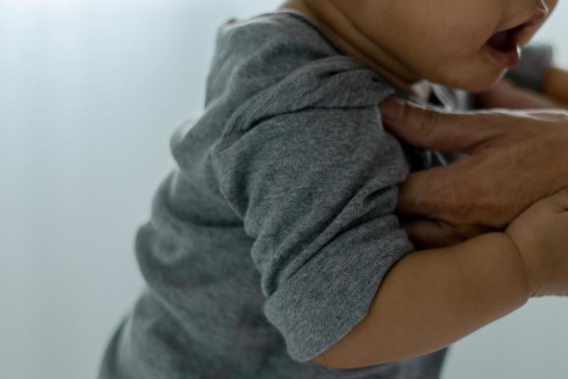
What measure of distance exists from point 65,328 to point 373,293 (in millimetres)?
1305

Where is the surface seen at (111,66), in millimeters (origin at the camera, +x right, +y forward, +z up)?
(-290, 1924, 208)

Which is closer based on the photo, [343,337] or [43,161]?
[343,337]

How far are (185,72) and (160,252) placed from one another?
1.04 m

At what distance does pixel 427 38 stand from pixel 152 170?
118 centimetres

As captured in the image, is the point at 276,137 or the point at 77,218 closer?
the point at 276,137

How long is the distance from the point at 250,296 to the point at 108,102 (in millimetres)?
1141

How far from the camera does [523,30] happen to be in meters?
0.80

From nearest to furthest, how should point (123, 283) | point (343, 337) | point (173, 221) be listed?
point (343, 337)
point (173, 221)
point (123, 283)

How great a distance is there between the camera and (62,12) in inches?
75.7

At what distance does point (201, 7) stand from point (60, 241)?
0.46m

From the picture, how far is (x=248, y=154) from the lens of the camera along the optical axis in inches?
28.8

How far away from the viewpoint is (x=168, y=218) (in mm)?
889

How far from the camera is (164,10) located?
6.22 ft

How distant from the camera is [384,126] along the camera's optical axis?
0.80 metres

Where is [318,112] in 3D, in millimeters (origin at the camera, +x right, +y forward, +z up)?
(23, 736, 51)

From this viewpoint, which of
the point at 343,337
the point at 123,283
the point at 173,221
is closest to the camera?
the point at 343,337

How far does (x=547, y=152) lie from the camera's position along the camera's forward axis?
774 millimetres

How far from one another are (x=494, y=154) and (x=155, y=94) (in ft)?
3.96

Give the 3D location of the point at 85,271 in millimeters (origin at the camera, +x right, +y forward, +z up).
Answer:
(-335, 1917, -140)

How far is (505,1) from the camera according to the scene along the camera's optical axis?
762mm

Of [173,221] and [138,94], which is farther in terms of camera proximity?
[138,94]

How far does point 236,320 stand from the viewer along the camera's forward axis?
85 centimetres
